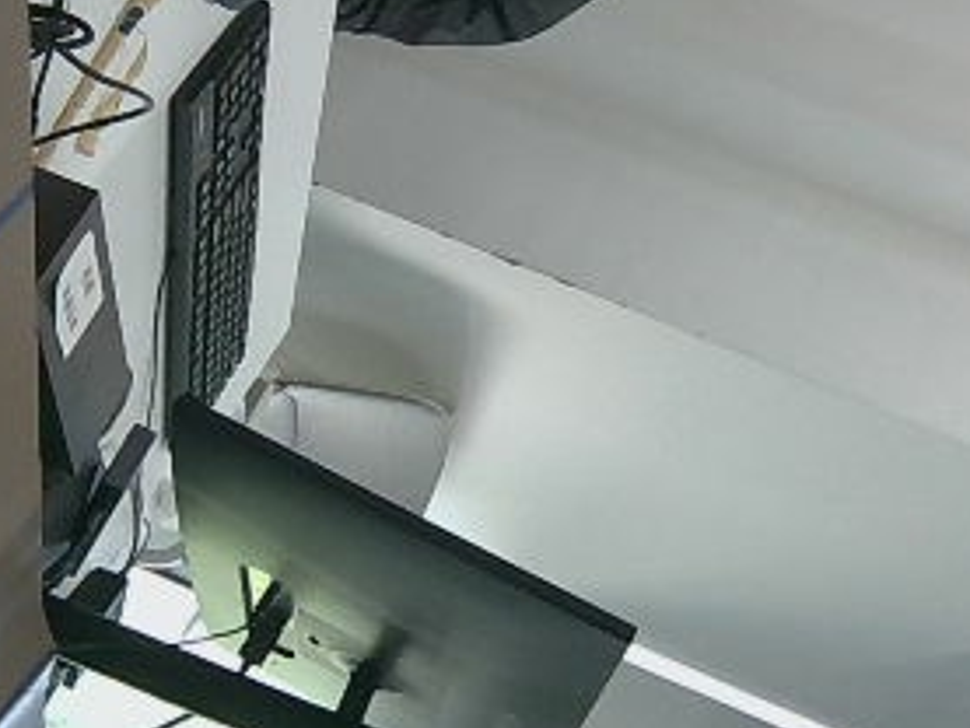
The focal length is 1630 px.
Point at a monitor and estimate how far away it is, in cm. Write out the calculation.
Pixel: (397, 624)
Edge pixels: (179, 513), (581, 720)
Apparent span = √((581 - 179)² + (720 - 513)²) = 452 px
Actual span ≈ 31.0 cm
Depth = focal length · actual span / apparent span = 1630 · 31.0 / 452 = 111.8 cm
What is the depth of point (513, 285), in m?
2.43
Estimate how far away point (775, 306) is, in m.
2.40
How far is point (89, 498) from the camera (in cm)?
121.7
